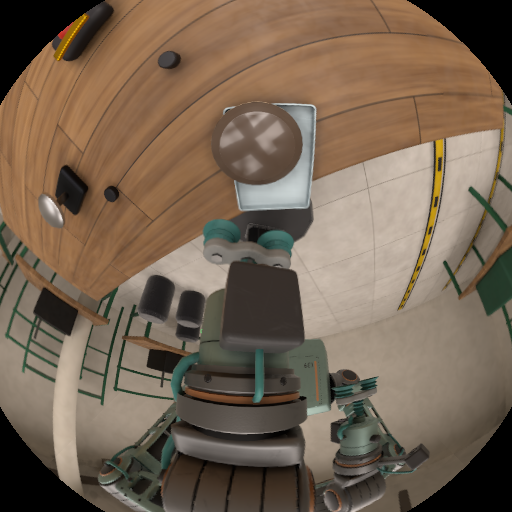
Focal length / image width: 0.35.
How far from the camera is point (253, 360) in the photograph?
2.76 inches

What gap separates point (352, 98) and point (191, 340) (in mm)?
3412

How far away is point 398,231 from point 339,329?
3330 mm

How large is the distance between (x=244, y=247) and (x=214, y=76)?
270 mm

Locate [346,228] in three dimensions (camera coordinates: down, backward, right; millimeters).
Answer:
(-246, -1449, 809)

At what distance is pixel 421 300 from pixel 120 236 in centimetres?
527.5

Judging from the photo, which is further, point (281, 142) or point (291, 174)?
point (291, 174)

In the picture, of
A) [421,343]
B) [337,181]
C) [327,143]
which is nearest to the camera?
[327,143]

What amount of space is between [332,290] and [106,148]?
2.590 meters

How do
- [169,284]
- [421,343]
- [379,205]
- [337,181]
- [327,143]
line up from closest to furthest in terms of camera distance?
[327,143] < [337,181] < [379,205] < [169,284] < [421,343]

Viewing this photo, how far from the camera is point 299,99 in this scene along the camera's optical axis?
19.6cm

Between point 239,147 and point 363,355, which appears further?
point 363,355

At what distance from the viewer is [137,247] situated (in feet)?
1.517

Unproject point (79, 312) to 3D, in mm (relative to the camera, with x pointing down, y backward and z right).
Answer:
(799, -1557, -2495)

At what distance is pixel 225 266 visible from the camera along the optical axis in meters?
1.903

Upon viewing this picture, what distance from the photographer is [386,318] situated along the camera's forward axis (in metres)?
3.624

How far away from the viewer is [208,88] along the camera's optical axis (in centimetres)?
18.1

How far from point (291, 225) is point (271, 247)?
1025 millimetres

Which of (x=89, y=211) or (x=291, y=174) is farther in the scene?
(x=89, y=211)

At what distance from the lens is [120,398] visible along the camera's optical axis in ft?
8.068

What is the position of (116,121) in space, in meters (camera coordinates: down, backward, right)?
(-0.250, -0.192, -0.260)

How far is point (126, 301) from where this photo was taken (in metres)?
2.942

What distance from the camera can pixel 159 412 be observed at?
10.156ft
